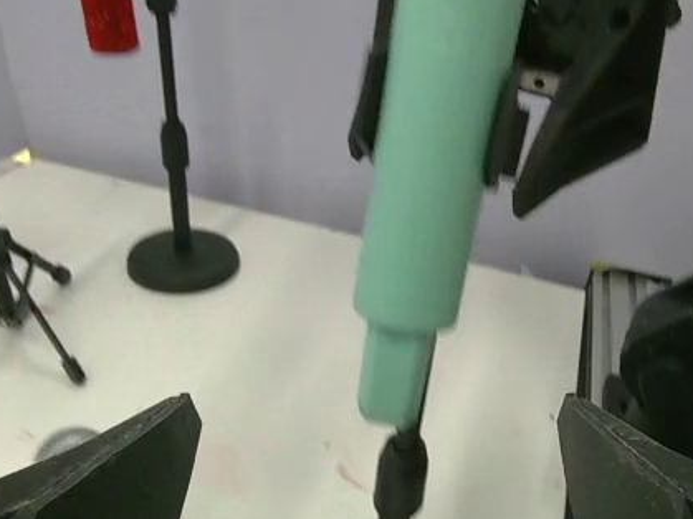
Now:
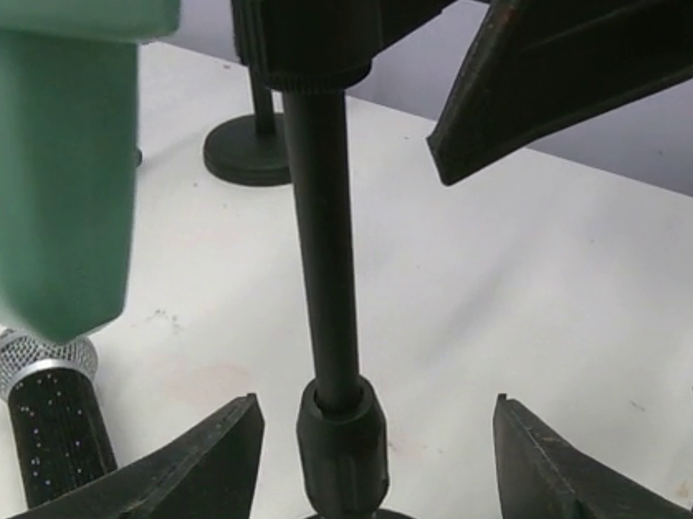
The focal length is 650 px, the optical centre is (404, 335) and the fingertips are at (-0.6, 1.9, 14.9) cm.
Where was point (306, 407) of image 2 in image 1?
[387, 451]
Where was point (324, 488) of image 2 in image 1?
[392, 504]
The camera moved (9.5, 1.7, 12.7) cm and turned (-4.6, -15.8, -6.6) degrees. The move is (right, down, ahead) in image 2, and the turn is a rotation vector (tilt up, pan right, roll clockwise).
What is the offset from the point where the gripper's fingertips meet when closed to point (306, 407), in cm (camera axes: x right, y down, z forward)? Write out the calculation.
Match in image 1: (387, 451)
Lens distortion: small
Without the rotation = (387, 451) rotated by (4.6, 15.8, 6.6) degrees = (558, 408)
Parallax in x = 558 - 306 = 252 px
Pixels from centre = 558 - 404 = 154 px
Depth = (focal length × move right - pixels from centre × move ahead) / parallax = (650 × 9.5 - 154 × 12.7) / 252 = (6175 - 1955.8) / 252 = 4219.2 / 252 = 16.7 cm
Right of the camera = (x - centre x) × depth / focal length = (306 - 404) × 16.7 / 650 = -2.5 cm
Down from the camera = (y - centre y) × depth / focal length = (407 - 335) × 16.7 / 650 = 1.8 cm
Offset = (right, down, depth) - fingertips = (-2.5, 1.8, 16.7) - (-0.6, 1.9, 14.9) = (-1.9, -0.1, 1.8) cm
Would the fingertips close on that exact spot? maybe
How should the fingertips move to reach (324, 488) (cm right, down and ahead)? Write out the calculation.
Match in image 1: (392, 504)
Lens distortion: small
Without the rotation = (392, 504) rotated by (4.6, 15.8, 6.6) degrees = (556, 461)
Parallax in x = 556 - 324 = 232 px
Pixels from centre = 556 - 404 = 152 px
Depth = (focal length × move right - pixels from centre × move ahead) / parallax = (650 × 9.5 - 152 × 12.7) / 232 = (6175 - 1930.4) / 232 = 4244.6 / 232 = 18.3 cm
Right of the camera = (x - centre x) × depth / focal length = (324 - 404) × 18.3 / 650 = -2.3 cm
Down from the camera = (y - centre y) × depth / focal length = (488 - 335) × 18.3 / 650 = 4.3 cm
Offset = (right, down, depth) - fingertips = (-2.3, 4.3, 18.3) - (-0.6, 1.9, 14.9) = (-1.7, 2.4, 3.4) cm
Would the fingertips close on that exact spot? no
